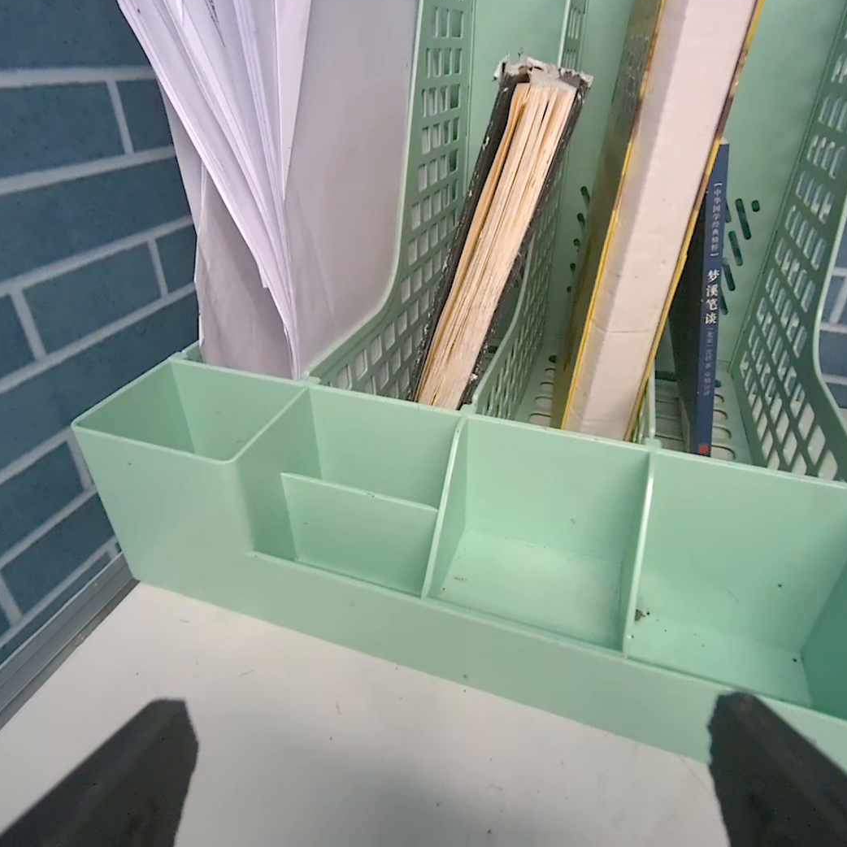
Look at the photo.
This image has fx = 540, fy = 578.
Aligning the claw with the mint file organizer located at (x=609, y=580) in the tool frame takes 7 centimeters to the right and 9 centimeters down.
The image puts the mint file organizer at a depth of 25 centimeters.
